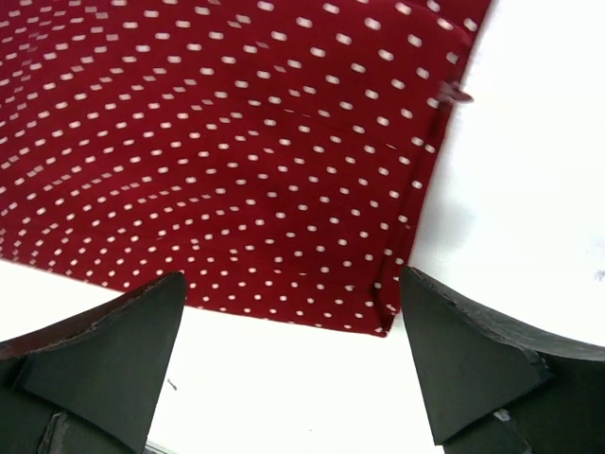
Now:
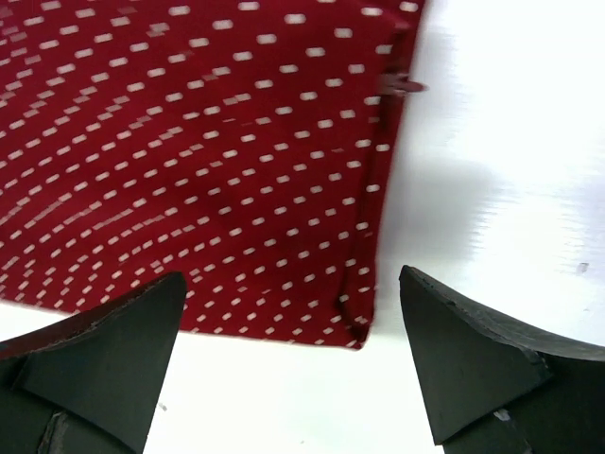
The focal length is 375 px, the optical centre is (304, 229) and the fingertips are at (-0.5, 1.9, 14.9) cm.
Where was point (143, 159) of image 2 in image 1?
[199, 139]
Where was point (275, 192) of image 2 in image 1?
[323, 181]
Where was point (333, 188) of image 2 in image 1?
[380, 182]
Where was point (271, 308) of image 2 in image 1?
[304, 291]
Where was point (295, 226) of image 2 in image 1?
[338, 214]
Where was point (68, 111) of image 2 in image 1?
[136, 87]
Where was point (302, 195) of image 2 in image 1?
[350, 186]
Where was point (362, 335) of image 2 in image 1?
[387, 324]
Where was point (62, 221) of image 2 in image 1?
[109, 192]
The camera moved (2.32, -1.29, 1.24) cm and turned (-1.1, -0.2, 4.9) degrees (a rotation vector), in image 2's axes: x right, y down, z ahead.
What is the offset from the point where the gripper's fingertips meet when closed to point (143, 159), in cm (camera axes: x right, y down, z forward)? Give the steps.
Match in image 1: (199, 139)
Lens distortion: small
Corrected for the turn = (199, 139) rotated by (1.1, 0.2, -4.9) degrees = (192, 141)
Shift in x = 192 - 143 = 49 px
Pixels from centre = 192 - 304 = -112 px
Depth = (focal length * move right - pixels from centre * move ahead) / shift = (375 * 2.32 - (-112) * 1.24) / 49 = (870 - (-138.88)) / 49 = 1008.88 / 49 = 20.6 cm
Right of the camera = (x - centre x) * depth / focal length = (143 - 304) * 20.6 / 375 = -8.8 cm
Down from the camera = (y - centre y) * depth / focal length = (159 - 229) * 20.6 / 375 = -3.8 cm
Offset = (right, down, depth) - fingertips = (-8.8, -3.8, 20.6) - (-0.5, 1.9, 14.9) = (-8.3, -5.7, 5.7) cm
If I closed now, would that point be between the fingertips? no
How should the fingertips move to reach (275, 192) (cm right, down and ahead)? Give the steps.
Match in image 1: (323, 181)
Lens distortion: small
Corrected for the turn = (323, 181) rotated by (1.1, 0.2, -4.9) degrees = (320, 172)
Shift in x = 320 - 275 = 45 px
Pixels from centre = 320 - 304 = 16 px
Depth = (focal length * move right - pixels from centre * move ahead) / shift = (375 * 2.32 - 16 * 1.24) / 45 = (870 - 19.84) / 45 = 850.16 / 45 = 18.9 cm
Right of the camera = (x - centre x) * depth / focal length = (275 - 304) * 18.9 / 375 = -1.5 cm
Down from the camera = (y - centre y) * depth / focal length = (192 - 229) * 18.9 / 375 = -1.9 cm
Offset = (right, down, depth) - fingertips = (-1.5, -1.9, 18.9) - (-0.5, 1.9, 14.9) = (-1.0, -3.8, 4.0) cm
If I closed now, would that point be between the fingertips? no
